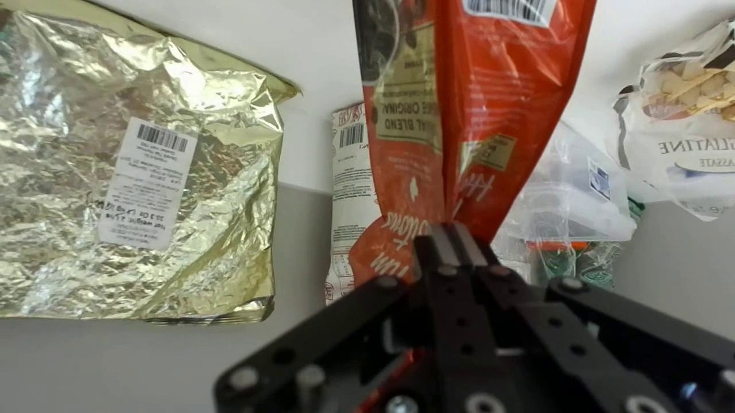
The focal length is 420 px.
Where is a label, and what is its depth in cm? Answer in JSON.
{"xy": [139, 213], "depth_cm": 36.7}
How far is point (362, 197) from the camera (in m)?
0.443
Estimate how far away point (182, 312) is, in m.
0.392
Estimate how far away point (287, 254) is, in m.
0.500
